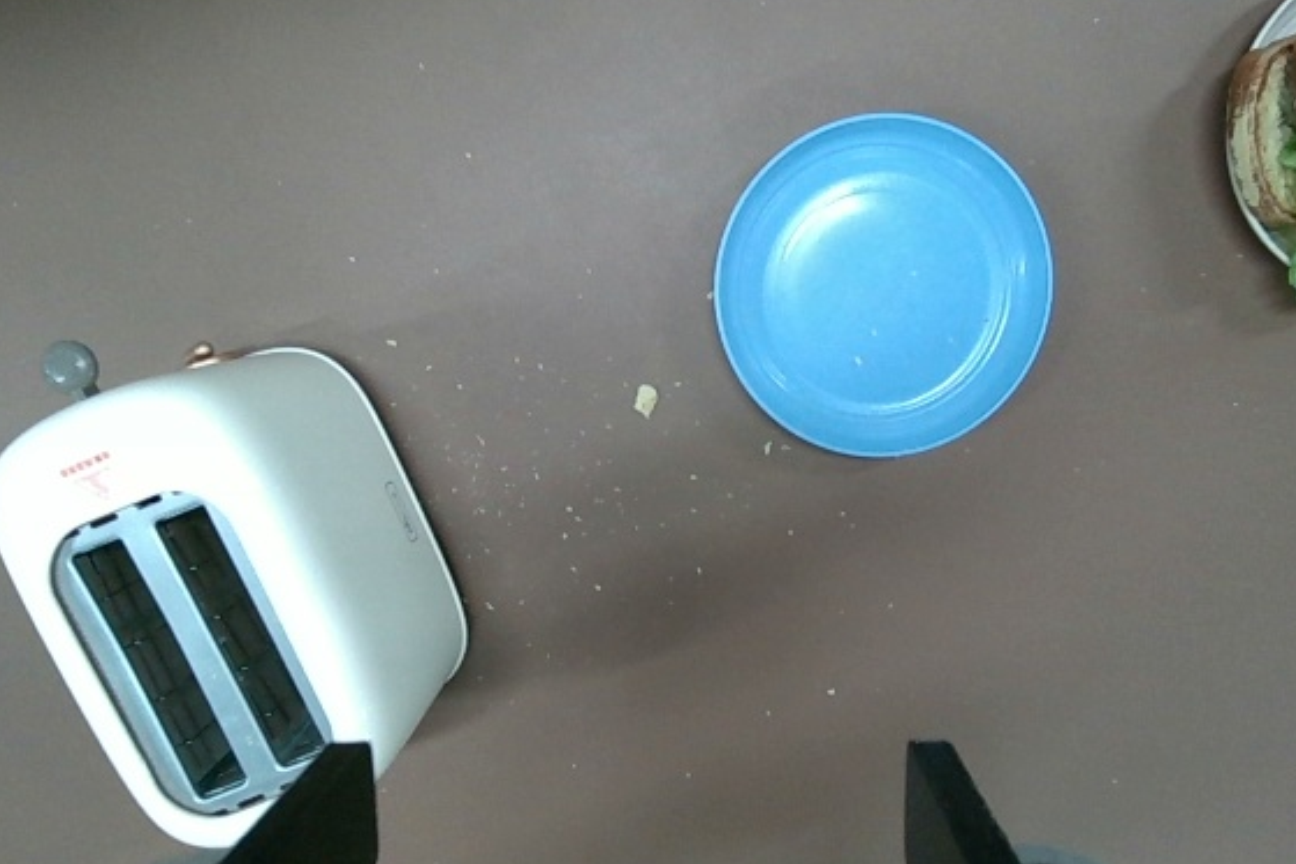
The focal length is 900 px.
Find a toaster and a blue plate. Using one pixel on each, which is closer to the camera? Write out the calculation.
Toaster: at (216, 543), depth ≈ 43.1 cm
Blue plate: at (886, 269), depth ≈ 53.8 cm
Depths: 43.1 < 53.8
Answer: toaster
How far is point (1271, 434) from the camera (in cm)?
56.6
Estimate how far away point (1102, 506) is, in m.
0.571
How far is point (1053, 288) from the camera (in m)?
0.551
